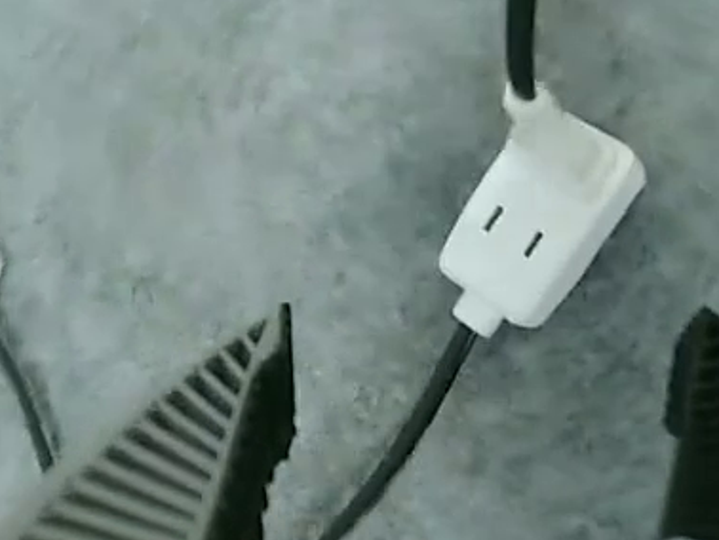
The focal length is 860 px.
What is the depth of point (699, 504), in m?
0.085
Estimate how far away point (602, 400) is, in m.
0.191
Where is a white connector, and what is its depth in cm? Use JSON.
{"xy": [563, 181], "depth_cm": 17.7}
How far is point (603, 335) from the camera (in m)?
0.192
